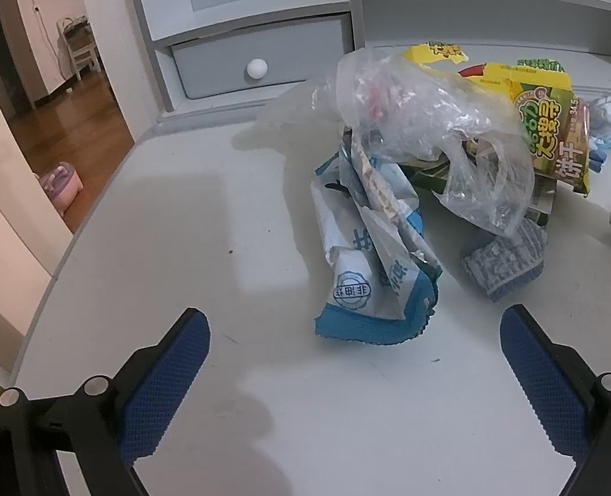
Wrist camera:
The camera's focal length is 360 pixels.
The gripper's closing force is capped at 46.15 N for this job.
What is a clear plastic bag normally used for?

Holding or carrying items

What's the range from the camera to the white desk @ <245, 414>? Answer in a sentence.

The depth is 16.9 cm.

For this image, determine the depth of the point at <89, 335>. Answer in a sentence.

The camera is 21.6 cm from the point at <89, 335>.

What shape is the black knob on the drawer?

The knob is white, and it's round.

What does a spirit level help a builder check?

It shows whether a surface is truly horizontal or vertical.

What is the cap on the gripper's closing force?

46.15 N

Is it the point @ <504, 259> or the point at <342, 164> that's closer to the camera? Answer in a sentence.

The nearer one is the point @ <504, 259>.

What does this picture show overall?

A gripper's two fingers reach over a white desk holding a blue and white snack wrapper, a clear plastic bag and other colourful packets.

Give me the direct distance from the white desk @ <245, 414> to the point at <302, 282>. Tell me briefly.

Roughly 8.6 cm.

